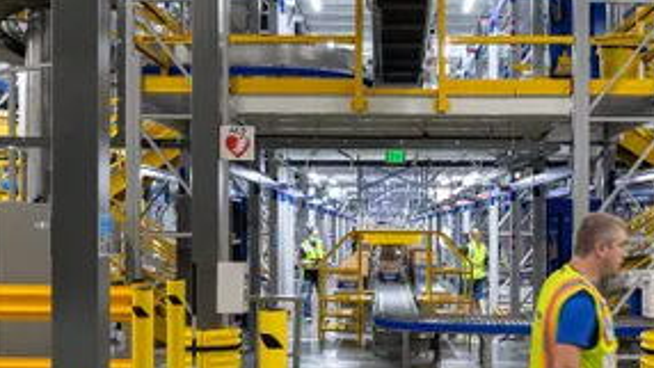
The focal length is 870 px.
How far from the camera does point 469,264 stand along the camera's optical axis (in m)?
15.7

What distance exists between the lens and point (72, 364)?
17.9 feet

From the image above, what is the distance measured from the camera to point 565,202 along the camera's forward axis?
1402cm

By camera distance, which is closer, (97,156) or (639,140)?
(97,156)

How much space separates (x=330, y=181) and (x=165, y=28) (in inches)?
865

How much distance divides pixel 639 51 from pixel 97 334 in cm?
680

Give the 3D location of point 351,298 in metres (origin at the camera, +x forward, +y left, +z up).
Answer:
(14.86, -0.42, -1.97)

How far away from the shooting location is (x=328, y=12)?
26.4 meters

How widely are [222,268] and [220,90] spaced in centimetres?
226

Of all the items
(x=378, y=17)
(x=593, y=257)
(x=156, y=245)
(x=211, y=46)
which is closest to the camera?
(x=593, y=257)

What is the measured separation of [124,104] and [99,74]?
3.60 metres

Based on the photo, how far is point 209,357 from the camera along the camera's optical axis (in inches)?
334

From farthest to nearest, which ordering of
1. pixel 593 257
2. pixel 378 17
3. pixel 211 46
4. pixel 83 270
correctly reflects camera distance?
pixel 378 17 > pixel 211 46 > pixel 83 270 > pixel 593 257

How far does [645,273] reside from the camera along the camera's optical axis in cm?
869

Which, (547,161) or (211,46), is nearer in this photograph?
(211,46)

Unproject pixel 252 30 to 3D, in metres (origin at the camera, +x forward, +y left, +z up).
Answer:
(15.27, 1.28, 2.66)

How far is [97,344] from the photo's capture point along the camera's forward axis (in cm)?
542

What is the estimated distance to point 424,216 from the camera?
32221mm

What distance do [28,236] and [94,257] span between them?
4896 millimetres

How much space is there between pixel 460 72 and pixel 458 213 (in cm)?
723

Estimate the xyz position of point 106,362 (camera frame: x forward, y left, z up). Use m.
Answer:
(5.62, 1.42, -1.15)

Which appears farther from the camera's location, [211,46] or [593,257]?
[211,46]

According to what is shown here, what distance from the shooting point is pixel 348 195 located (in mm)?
43876
